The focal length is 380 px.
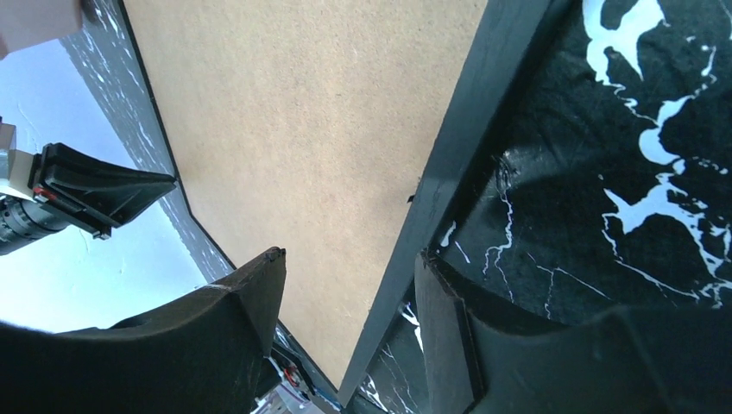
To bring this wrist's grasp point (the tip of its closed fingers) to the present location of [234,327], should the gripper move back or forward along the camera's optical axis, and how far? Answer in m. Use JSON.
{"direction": "back", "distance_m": 0.059}

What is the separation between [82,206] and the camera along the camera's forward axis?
1.347 ft

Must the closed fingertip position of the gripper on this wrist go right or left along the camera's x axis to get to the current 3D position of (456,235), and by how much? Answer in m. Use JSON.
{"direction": "right", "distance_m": 0.047}

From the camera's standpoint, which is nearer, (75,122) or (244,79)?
(244,79)

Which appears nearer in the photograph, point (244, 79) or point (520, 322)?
point (520, 322)

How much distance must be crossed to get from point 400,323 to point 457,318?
0.172m

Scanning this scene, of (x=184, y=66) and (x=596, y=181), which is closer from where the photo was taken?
(x=596, y=181)

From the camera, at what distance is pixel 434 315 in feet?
0.343

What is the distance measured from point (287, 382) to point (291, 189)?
50.3 cm

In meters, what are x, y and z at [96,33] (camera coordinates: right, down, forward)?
(-0.336, -0.221, 0.459)

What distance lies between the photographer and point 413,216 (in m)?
0.165

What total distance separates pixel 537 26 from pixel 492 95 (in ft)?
0.073

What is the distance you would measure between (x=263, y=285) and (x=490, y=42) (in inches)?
3.80

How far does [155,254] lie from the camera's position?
786mm

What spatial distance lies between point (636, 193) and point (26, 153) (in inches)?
20.12

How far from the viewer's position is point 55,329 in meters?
0.684

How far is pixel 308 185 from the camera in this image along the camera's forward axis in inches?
8.75

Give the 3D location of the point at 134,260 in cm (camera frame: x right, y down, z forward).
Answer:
(-47.7, 10.3, 76.2)

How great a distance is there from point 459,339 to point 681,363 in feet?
0.165

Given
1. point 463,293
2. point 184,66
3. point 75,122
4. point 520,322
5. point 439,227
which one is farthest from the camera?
point 75,122

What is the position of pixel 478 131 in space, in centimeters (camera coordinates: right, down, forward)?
(3.6, -2.6, 12.0)

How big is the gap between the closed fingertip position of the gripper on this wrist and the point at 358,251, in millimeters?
69

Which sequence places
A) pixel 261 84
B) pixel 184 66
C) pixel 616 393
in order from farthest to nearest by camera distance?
pixel 184 66 > pixel 261 84 > pixel 616 393

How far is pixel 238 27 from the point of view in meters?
0.194

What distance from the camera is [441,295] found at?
0.314 feet

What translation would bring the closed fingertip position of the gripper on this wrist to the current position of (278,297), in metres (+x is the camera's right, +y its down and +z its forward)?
(-0.025, 0.014, -0.011)

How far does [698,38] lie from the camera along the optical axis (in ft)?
0.259
